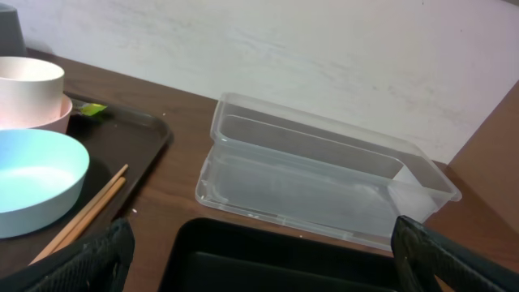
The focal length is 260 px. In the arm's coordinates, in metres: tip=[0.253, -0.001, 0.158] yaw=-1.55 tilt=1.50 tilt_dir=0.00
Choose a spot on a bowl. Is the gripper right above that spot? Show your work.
Bowl: pixel (44, 157)
Spot straight below the gripper: below the image
Gap right in the image ≈ -0.211 m
Gap up in the image ≈ 0.179 m
Image right, in the arm's axes = (cos(yaw), sin(yaw)) = (cos(-1.55), sin(-1.55)) = (0.021, -1.000)
Image up, in the arm's axes = (-sin(yaw), cos(yaw)) = (1.000, 0.021)
Move = gap right × image right + gap up × image up = -0.211 × (0.021, -1.000) + 0.179 × (1.000, 0.021) = (0.175, 0.215) m
New position = tip + move = (0.253, -0.001) + (0.175, 0.215) = (0.428, 0.214) m
Distance to move = √(0.175² + 0.215²) = 0.277 m
Lined up (within 0.02 m)? 0.277 ≥ 0.02, so no
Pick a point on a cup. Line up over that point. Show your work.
Cup: pixel (20, 88)
Spot straight below the gripper: below the image
Gap right in the image ≈ -0.240 m
Gap up in the image ≈ 0.199 m
Image right, in the arm's axes = (cos(yaw), sin(yaw)) = (cos(-1.55), sin(-1.55)) = (0.021, -1.000)
Image up, in the arm's axes = (-sin(yaw), cos(yaw)) = (1.000, 0.021)
Move = gap right × image right + gap up × image up = -0.240 × (0.021, -1.000) + 0.199 × (1.000, 0.021) = (0.194, 0.244) m
New position = tip + move = (0.253, -0.001) + (0.194, 0.244) = (0.447, 0.243) m
Distance to move = √(0.194² + 0.244²) = 0.312 m
Lined up already (within 0.02 m)? 0.312 ≥ 0.02, so no
